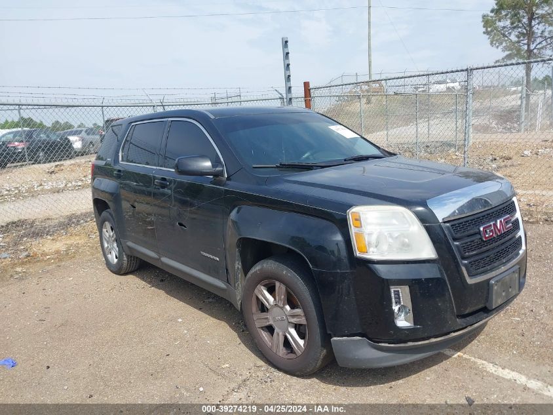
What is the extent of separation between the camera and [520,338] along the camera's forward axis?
3507mm

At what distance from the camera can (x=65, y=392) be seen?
3282 millimetres

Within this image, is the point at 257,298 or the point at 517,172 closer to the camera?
the point at 257,298

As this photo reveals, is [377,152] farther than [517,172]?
No

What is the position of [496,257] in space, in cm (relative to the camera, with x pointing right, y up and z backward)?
(141, -32, -296)

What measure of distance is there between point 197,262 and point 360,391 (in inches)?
67.3

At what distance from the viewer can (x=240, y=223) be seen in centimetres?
336

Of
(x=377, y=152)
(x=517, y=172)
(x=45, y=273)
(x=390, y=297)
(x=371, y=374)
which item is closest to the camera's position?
(x=390, y=297)

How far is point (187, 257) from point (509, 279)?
254 cm

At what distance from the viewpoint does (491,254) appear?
9.58 ft

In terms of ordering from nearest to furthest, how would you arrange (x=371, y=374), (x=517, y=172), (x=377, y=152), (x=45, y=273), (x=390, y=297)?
1. (x=390, y=297)
2. (x=371, y=374)
3. (x=377, y=152)
4. (x=45, y=273)
5. (x=517, y=172)

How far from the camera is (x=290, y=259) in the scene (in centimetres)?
309

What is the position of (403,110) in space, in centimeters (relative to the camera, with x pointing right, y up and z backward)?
(515, 394, -1884)

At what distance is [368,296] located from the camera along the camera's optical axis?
8.80ft

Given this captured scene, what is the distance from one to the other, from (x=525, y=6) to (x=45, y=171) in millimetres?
24471

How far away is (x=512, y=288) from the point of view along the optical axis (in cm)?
306

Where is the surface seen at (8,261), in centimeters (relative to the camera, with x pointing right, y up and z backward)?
(-377, -76, -653)

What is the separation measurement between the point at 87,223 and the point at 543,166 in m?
10.2

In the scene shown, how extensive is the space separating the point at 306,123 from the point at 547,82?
56.1 ft

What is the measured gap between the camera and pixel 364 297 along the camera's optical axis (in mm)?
2693

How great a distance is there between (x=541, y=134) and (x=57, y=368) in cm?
1766

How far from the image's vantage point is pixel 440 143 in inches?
609

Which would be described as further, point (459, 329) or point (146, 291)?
point (146, 291)
